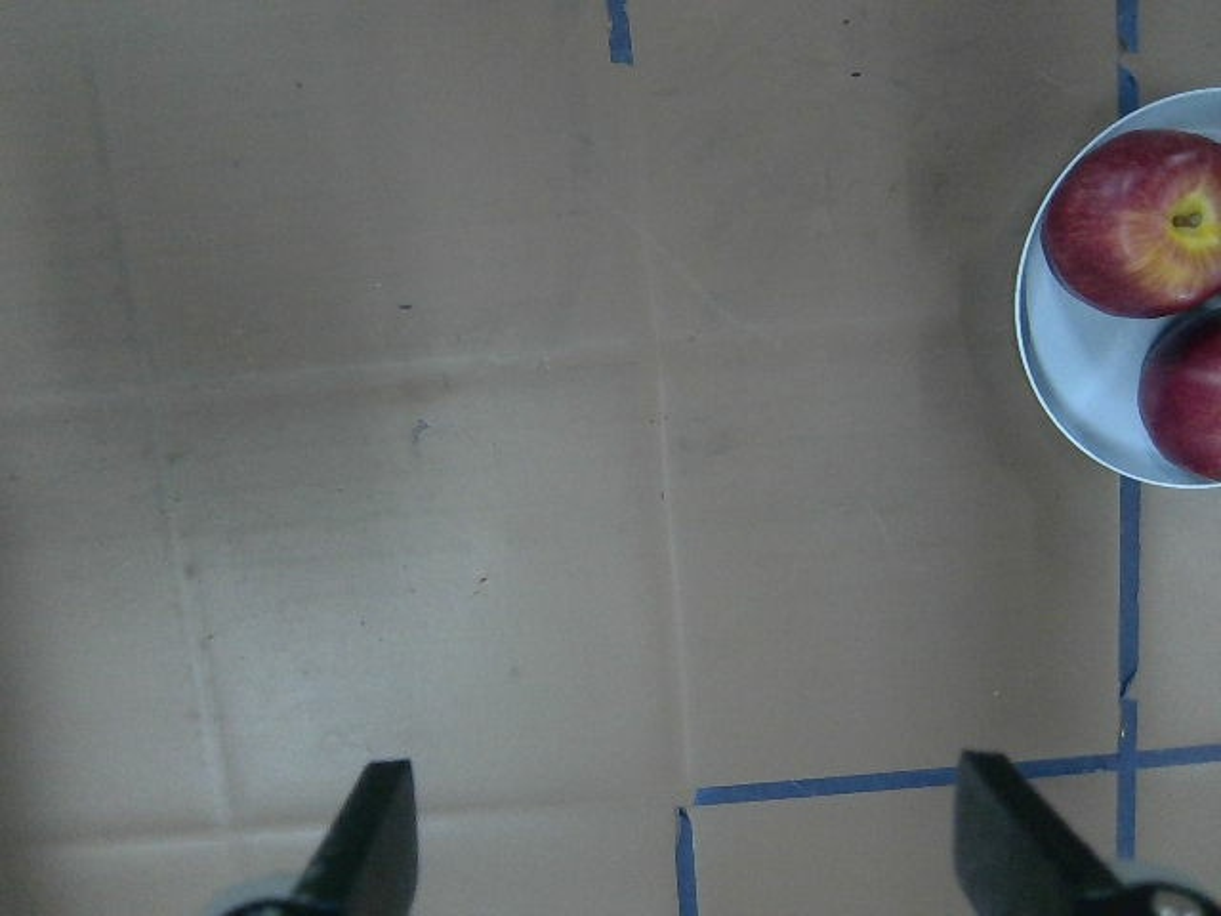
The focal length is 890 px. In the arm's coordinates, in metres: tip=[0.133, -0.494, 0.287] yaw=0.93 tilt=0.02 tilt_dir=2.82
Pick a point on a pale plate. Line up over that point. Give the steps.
Pale plate: pixel (1063, 365)
Where the gripper would land: (644, 519)
Error right in the picture: about 0.206 m
Error up in the picture: about 0.072 m
Picture right, in the arm's axes = (cos(yaw), sin(yaw)) = (cos(0.93), sin(0.93)) = (0.598, 0.802)
Picture up, in the arm's axes = (-sin(yaw), cos(yaw)) = (-0.802, 0.598)
Move = error right * picture right + error up * picture up = 0.206 * (0.598, 0.802) + 0.072 * (-0.802, 0.598) = (0.065, 0.208) m
Target = tip + move = (0.133, -0.494) + (0.065, 0.208) = (0.198, -0.286) m
Length of the move = sqrt(0.065^2 + 0.208^2) = 0.218 m
Lined up before moving (within 0.02 m)? 0.218 >= 0.02, so no
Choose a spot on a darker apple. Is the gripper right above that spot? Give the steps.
Darker apple: pixel (1185, 397)
Where the gripper would land: (644, 519)
Error right in the picture: about 0.241 m
Error up in the picture: about 0.056 m
Picture right, in the arm's axes = (cos(yaw), sin(yaw)) = (cos(0.93), sin(0.93)) = (0.598, 0.802)
Picture up, in the arm's axes = (-sin(yaw), cos(yaw)) = (-0.802, 0.598)
Move = error right * picture right + error up * picture up = 0.241 * (0.598, 0.802) + 0.056 * (-0.802, 0.598) = (0.099, 0.227) m
Target = tip + move = (0.133, -0.494) + (0.099, 0.227) = (0.232, -0.267) m
Length of the move = sqrt(0.099^2 + 0.227^2) = 0.248 m
Lined up (within 0.02 m)? 0.248 >= 0.02, so no
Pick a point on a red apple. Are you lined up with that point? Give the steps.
Red apple: pixel (1143, 222)
Where the gripper would land: (644, 519)
Error right in the picture: about 0.203 m
Error up in the picture: about 0.129 m
Picture right, in the arm's axes = (cos(yaw), sin(yaw)) = (cos(0.93), sin(0.93)) = (0.598, 0.802)
Picture up, in the arm's axes = (-sin(yaw), cos(yaw)) = (-0.802, 0.598)
Move = error right * picture right + error up * picture up = 0.203 * (0.598, 0.802) + 0.129 * (-0.802, 0.598) = (0.018, 0.240) m
Target = tip + move = (0.133, -0.494) + (0.018, 0.240) = (0.151, -0.254) m
Length of the move = sqrt(0.018^2 + 0.240^2) = 0.241 m
Lined up (within 0.02 m)? 0.241 >= 0.02, so no
